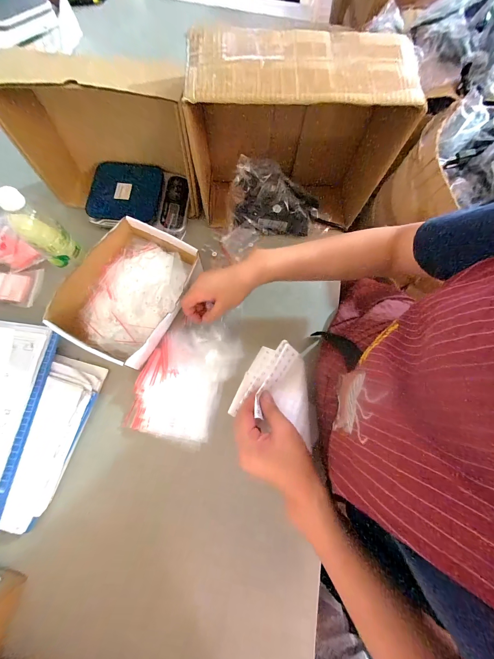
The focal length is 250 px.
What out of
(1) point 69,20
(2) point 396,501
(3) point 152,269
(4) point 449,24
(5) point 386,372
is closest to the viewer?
(2) point 396,501

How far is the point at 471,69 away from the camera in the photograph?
21.61 inches

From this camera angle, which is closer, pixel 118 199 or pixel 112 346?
pixel 112 346

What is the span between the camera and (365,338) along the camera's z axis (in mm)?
353

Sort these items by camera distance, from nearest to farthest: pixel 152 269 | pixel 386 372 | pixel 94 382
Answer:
pixel 386 372
pixel 94 382
pixel 152 269

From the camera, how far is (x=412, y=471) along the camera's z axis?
0.614 feet

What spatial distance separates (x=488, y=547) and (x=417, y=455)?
2.22 inches

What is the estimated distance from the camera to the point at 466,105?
0.52 metres

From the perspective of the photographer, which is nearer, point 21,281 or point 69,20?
point 21,281

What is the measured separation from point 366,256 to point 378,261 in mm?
21

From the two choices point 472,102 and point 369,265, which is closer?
point 369,265

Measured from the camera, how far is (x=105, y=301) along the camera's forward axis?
0.46 m

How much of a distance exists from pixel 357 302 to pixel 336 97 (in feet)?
1.03

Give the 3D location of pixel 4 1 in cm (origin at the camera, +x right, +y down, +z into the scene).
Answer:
(-61.0, -82.7, 63.5)

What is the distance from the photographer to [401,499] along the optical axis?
7.42 inches

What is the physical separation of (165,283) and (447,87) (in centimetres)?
79.4

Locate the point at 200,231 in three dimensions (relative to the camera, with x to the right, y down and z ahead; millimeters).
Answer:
(-99, -212, 536)

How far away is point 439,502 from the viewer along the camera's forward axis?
0.17 meters

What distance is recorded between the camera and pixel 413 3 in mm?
697

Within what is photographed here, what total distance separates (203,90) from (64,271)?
15.50 inches

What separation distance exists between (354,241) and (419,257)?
9.0 centimetres

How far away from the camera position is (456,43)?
1.884ft

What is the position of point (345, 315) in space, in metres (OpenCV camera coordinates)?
(0.190, -0.027, 0.474)
